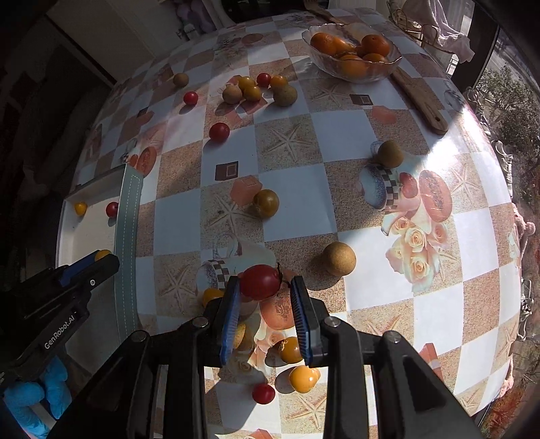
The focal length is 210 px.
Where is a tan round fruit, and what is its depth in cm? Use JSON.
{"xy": [338, 259], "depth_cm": 13.9}
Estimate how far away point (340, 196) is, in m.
0.172
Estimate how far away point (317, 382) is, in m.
0.142
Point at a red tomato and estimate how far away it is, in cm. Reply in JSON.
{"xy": [261, 282], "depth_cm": 11.4}
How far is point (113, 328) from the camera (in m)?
0.198
